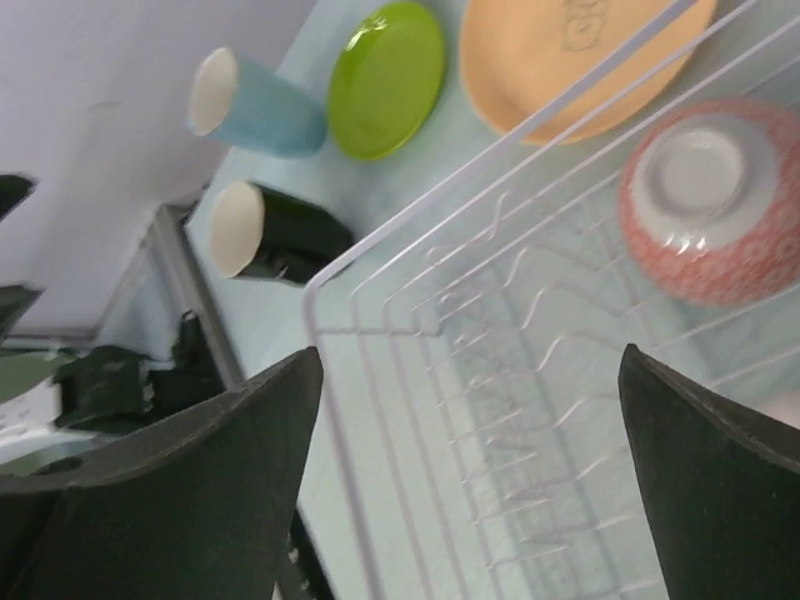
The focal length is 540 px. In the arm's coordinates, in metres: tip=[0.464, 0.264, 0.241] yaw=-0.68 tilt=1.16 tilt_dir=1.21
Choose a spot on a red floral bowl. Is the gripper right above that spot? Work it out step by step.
Red floral bowl: at (729, 206)
Where the gripper would land: (683, 375)
Gap right in the picture ≈ 0.047 m
Gap up in the picture ≈ 0.078 m
Picture right, in the arm's axes = (cos(yaw), sin(yaw)) = (cos(-0.68), sin(-0.68)) = (0.778, -0.629)
Picture up, in the arm's axes = (-sin(yaw), cos(yaw)) = (0.629, 0.778)
Move = gap right × picture right + gap up × picture up = 0.047 × (0.778, -0.629) + 0.078 × (0.629, 0.778) = (0.086, 0.031) m
Target = tip + move = (0.464, 0.264) + (0.086, 0.031) = (0.550, 0.295) m
Length of the move = √(0.086² + 0.031²) = 0.091 m
Lined up (within 0.02 m)? 0.091 ≥ 0.02, so no
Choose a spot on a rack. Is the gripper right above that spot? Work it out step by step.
Rack: at (475, 315)
Where the gripper would land: (683, 375)
Gap right in the picture ≈ -0.157 m
Gap up in the picture ≈ 0.051 m
Picture right, in the arm's axes = (cos(yaw), sin(yaw)) = (cos(-0.68), sin(-0.68)) = (0.778, -0.629)
Picture up, in the arm's axes = (-sin(yaw), cos(yaw)) = (0.629, 0.778)
Move = gap right × picture right + gap up × picture up = -0.157 × (0.778, -0.629) + 0.051 × (0.629, 0.778) = (-0.090, 0.138) m
Target = tip + move = (0.464, 0.264) + (-0.090, 0.138) = (0.374, 0.402) m
Length of the move = √((-0.090)² + 0.138²) = 0.165 m
Lined up (within 0.02 m)? 0.165 ≥ 0.02, so no
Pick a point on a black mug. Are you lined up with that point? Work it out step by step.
Black mug: at (276, 238)
Where the gripper would land: (683, 375)
Gap right in the picture ≈ -0.288 m
Gap up in the picture ≈ 0.114 m
Picture right, in the arm's axes = (cos(yaw), sin(yaw)) = (cos(-0.68), sin(-0.68)) = (0.778, -0.629)
Picture up, in the arm's axes = (-sin(yaw), cos(yaw)) = (0.629, 0.778)
Move = gap right × picture right + gap up × picture up = -0.288 × (0.778, -0.629) + 0.114 × (0.629, 0.778) = (-0.152, 0.270) m
Target = tip + move = (0.464, 0.264) + (-0.152, 0.270) = (0.312, 0.534) m
Length of the move = √((-0.152)² + 0.270²) = 0.310 m
Lined up (within 0.02 m)? 0.310 ≥ 0.02, so no
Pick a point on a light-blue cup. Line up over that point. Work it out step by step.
Light-blue cup: at (250, 111)
Where the gripper would land: (683, 375)
Gap right in the picture ≈ -0.347 m
Gap up in the picture ≈ 0.246 m
Picture right, in the arm's axes = (cos(yaw), sin(yaw)) = (cos(-0.68), sin(-0.68)) = (0.778, -0.629)
Picture up, in the arm's axes = (-sin(yaw), cos(yaw)) = (0.629, 0.778)
Move = gap right × picture right + gap up × picture up = -0.347 × (0.778, -0.629) + 0.246 × (0.629, 0.778) = (-0.115, 0.410) m
Target = tip + move = (0.464, 0.264) + (-0.115, 0.410) = (0.349, 0.674) m
Length of the move = √((-0.115)² + 0.410²) = 0.426 m
Lined up before the move (within 0.02 m)? 0.426 ≥ 0.02, so no
